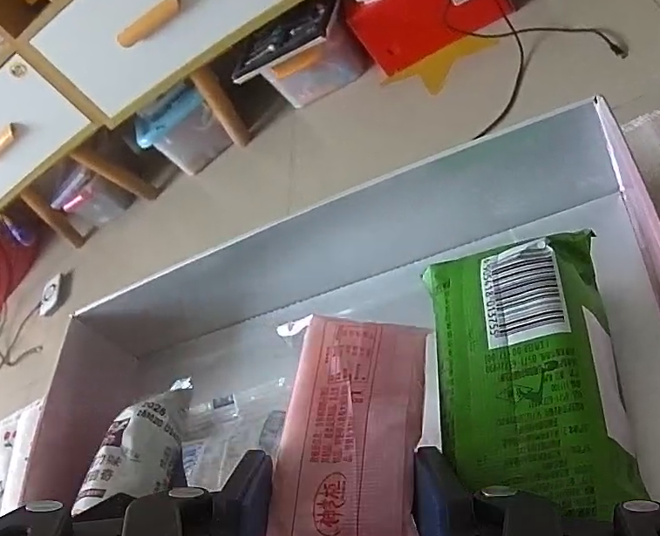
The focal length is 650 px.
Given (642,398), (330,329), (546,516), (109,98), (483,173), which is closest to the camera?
(546,516)

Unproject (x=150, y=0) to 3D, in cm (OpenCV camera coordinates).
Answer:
(-25.7, -38.6, 85.7)

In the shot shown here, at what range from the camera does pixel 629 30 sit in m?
0.728

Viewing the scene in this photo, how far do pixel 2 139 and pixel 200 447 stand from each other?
984 mm

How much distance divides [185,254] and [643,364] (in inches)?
35.54

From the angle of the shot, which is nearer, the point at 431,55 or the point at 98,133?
the point at 431,55

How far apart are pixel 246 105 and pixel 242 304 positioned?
88.5 centimetres

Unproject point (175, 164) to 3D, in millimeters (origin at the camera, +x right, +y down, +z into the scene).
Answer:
(-274, -186, 1131)

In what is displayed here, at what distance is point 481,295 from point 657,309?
0.205 ft

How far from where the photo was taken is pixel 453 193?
22.3cm

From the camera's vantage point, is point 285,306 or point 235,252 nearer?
point 235,252

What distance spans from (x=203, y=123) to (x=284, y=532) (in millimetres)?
1029

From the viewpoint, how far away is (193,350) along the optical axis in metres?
0.292

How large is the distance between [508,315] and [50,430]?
0.651 ft

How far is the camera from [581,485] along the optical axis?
129mm

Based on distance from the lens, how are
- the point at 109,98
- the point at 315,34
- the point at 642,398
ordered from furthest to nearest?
1. the point at 109,98
2. the point at 315,34
3. the point at 642,398

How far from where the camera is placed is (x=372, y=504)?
122 mm

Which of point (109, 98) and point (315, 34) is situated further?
point (109, 98)

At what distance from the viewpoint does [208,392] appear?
0.899ft

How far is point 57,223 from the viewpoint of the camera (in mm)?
1216

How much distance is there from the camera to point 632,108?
25.95 inches

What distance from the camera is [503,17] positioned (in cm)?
88.0

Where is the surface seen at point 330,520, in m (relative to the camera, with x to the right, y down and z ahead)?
(0.000, 0.049, 0.121)
